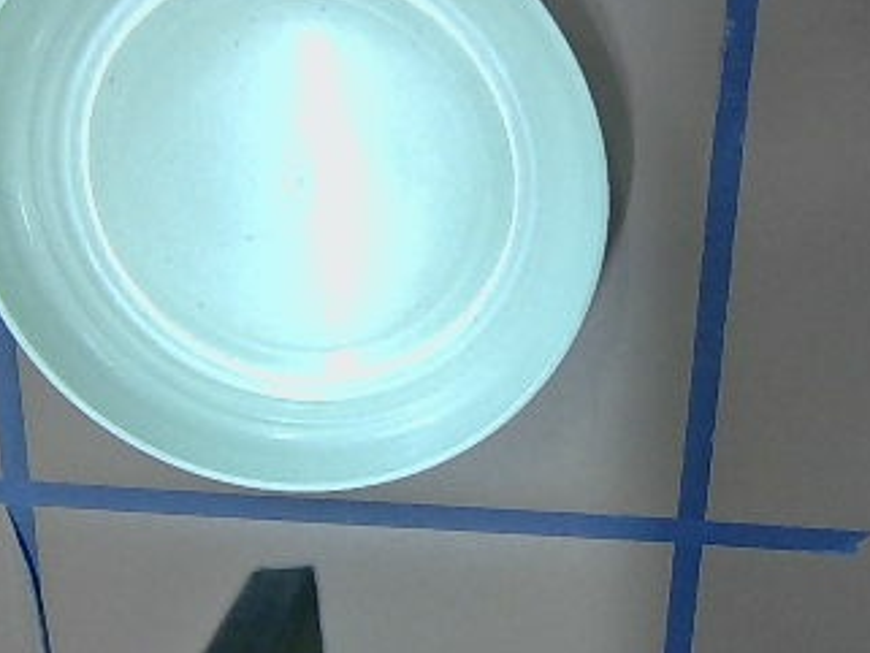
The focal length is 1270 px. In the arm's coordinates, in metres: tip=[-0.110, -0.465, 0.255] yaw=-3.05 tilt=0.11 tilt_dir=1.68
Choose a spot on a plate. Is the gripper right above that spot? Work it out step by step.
Plate: at (280, 169)
Where the gripper would land: (657, 155)
Error right in the image ~ -0.120 m
Error up in the image ~ -0.001 m
Image right, in the arm's axes = (cos(yaw), sin(yaw)) = (cos(-3.05), sin(-3.05)) = (-0.996, -0.091)
Image up, in the arm's axes = (-sin(yaw), cos(yaw)) = (0.091, -0.996)
Move = error right * image right + error up * image up = -0.120 * (-0.996, -0.091) + (-0.001) * (0.091, -0.996) = (0.119, 0.012) m
Goal = tip + move = (-0.110, -0.465) + (0.119, 0.012) = (0.009, -0.453) m
Distance to move = sqrt(0.119**2 + 0.012**2) = 0.120 m
Lined up (within 0.02 m)? 0.120 >= 0.02, so no
